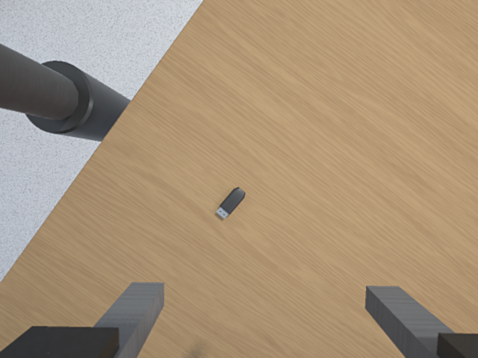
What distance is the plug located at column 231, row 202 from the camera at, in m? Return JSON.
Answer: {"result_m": 0.345}
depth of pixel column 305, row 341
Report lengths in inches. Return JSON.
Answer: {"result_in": 14.4}
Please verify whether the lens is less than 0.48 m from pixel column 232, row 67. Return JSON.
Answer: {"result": true}
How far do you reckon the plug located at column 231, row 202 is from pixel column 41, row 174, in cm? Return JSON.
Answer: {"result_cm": 105.0}
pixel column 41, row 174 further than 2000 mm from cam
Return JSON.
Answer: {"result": false}
